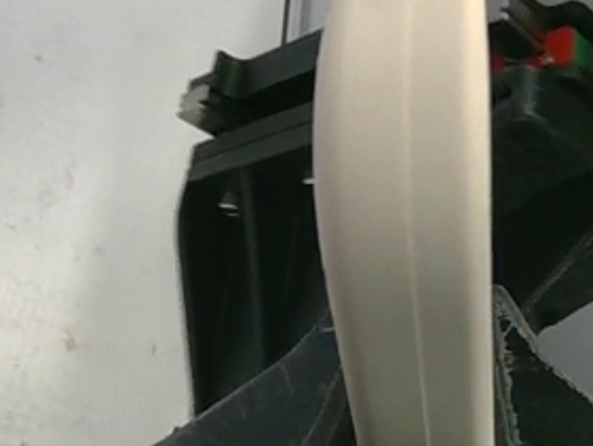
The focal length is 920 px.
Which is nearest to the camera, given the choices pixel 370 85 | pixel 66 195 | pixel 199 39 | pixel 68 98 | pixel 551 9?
pixel 370 85

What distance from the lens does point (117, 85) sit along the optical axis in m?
0.555

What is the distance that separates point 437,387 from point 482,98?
0.022 m

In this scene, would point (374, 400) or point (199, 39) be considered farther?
point (199, 39)

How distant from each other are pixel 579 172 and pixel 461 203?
110 mm

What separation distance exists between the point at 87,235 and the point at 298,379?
15.90 inches

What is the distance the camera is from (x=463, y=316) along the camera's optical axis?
65 mm

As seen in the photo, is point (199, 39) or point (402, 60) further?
point (199, 39)

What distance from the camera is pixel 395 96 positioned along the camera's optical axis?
6.3cm

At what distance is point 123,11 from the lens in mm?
589

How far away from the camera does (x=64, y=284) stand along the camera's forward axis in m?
0.469

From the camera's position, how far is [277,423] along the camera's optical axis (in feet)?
0.292

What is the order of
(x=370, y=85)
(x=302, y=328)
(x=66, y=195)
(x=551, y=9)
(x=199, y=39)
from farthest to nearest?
(x=199, y=39) > (x=66, y=195) > (x=302, y=328) > (x=551, y=9) > (x=370, y=85)

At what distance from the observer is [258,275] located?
0.198 m

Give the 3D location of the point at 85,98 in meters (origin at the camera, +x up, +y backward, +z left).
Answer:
(0.070, -0.535, 0.114)

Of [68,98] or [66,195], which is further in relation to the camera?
[68,98]

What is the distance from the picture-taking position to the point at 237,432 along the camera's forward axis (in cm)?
8.8

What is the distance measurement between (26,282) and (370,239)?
41.7cm

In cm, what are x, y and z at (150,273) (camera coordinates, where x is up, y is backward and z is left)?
(-2.6, -50.1, 7.4)

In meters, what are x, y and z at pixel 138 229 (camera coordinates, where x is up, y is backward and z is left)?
(-0.003, -0.513, 0.082)

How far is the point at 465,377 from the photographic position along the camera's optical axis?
68mm

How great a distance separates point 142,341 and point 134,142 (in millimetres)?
122

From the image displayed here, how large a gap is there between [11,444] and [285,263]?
0.262 m
